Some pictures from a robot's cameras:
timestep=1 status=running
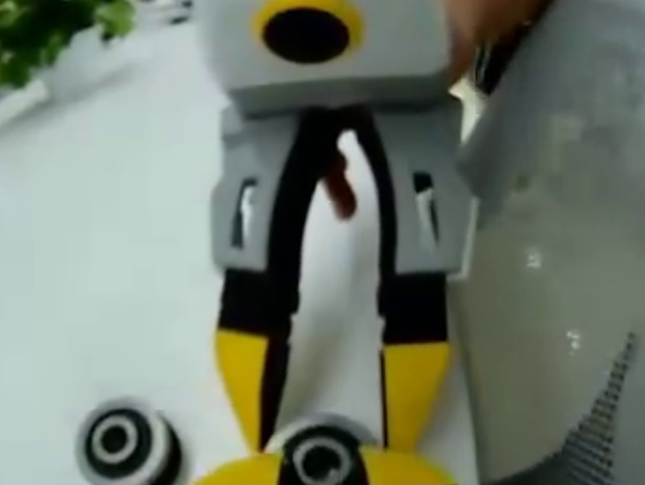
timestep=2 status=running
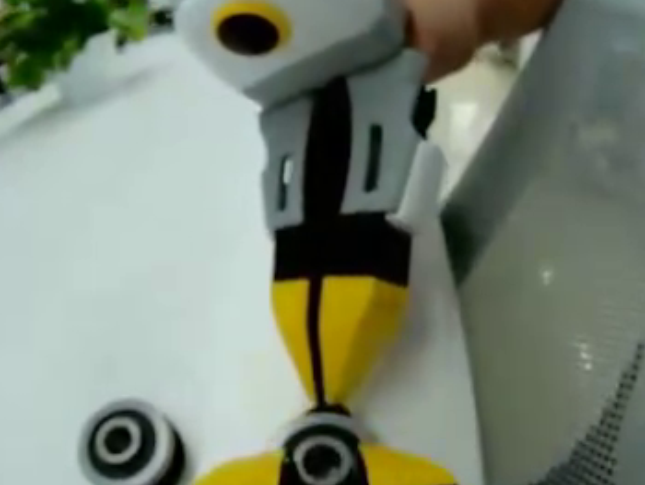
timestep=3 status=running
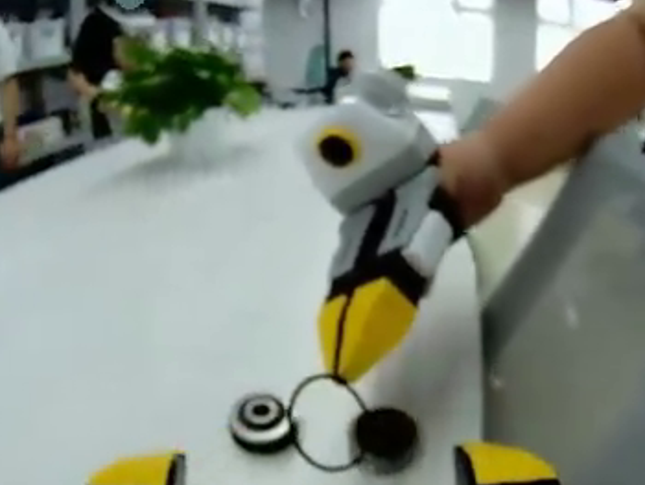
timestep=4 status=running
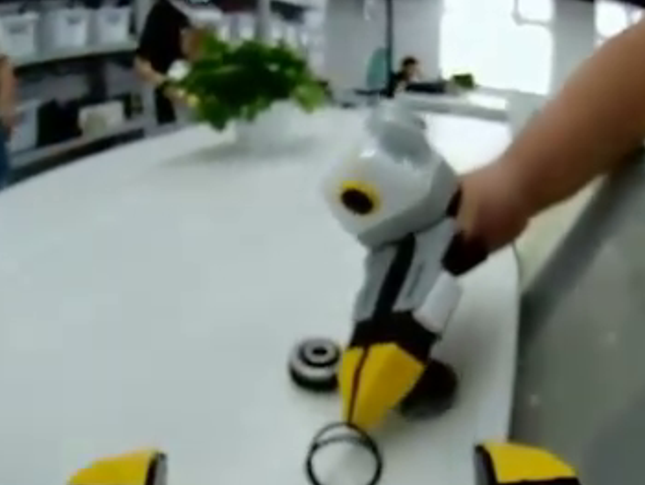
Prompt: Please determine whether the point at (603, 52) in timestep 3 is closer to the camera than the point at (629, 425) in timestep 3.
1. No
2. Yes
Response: 1

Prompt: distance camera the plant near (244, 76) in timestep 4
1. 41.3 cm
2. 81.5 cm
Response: 2

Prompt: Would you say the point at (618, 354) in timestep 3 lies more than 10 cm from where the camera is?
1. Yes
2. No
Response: 1

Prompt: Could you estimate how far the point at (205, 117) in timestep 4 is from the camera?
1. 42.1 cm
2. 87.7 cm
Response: 2

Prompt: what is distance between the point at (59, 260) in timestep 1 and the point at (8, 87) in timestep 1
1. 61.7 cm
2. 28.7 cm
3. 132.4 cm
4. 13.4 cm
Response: 1

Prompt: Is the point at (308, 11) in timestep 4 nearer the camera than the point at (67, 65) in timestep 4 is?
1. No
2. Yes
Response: 1

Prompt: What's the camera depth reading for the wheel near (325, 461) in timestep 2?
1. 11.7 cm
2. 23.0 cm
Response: 1

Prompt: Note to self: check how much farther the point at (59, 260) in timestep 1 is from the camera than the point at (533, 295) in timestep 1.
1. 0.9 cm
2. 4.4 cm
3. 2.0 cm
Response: 2

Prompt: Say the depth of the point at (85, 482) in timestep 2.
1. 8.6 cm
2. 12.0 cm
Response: 2

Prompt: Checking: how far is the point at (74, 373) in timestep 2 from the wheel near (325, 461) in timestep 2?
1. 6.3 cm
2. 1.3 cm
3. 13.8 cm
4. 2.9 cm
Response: 3

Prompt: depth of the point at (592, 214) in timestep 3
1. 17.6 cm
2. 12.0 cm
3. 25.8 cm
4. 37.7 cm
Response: 3

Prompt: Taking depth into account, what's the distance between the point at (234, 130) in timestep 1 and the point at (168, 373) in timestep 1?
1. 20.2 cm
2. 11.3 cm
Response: 2

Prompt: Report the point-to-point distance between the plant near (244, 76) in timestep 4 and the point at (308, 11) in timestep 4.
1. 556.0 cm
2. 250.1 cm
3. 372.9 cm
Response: 3

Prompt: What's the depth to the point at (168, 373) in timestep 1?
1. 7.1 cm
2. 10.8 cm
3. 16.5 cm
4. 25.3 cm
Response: 3

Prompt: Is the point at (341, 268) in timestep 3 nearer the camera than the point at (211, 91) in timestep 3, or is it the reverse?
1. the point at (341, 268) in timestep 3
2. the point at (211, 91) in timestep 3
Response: 1

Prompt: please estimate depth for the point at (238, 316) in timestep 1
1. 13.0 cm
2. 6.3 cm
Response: 1

